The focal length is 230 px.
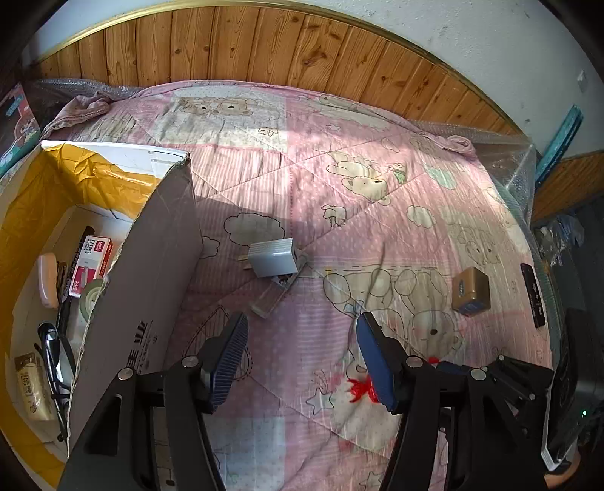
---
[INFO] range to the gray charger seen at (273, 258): 20.8 cm
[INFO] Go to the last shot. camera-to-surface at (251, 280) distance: 22.7 cm
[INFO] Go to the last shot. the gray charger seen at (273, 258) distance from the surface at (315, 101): 43.2 cm
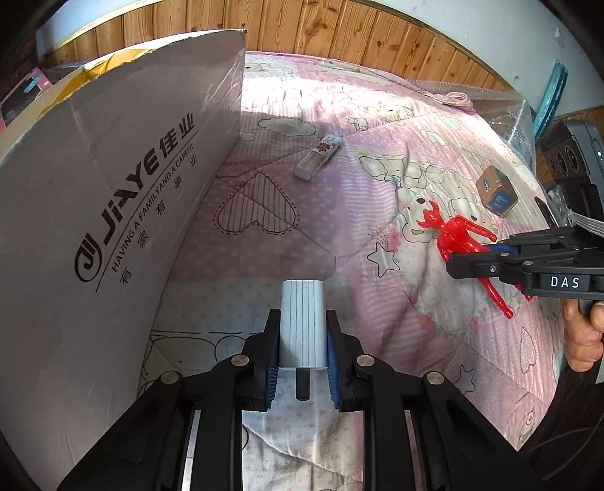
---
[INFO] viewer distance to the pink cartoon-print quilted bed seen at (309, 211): 18.2 cm
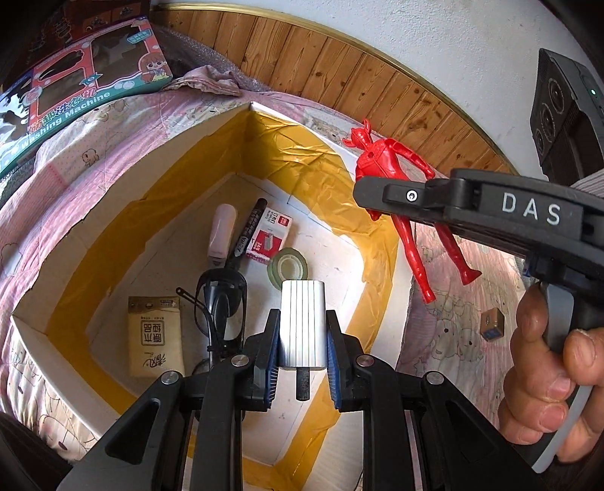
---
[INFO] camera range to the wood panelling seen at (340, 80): 45.5 cm
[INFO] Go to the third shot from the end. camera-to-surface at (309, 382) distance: 19.2 cm
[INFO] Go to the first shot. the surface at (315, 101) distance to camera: 44.6 cm
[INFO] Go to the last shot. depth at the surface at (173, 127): 32.9 cm
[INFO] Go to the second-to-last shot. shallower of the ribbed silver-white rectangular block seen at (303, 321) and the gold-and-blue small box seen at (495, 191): the ribbed silver-white rectangular block
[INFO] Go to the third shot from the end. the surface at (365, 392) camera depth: 19.7 cm
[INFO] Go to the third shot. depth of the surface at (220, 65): 41.8 cm
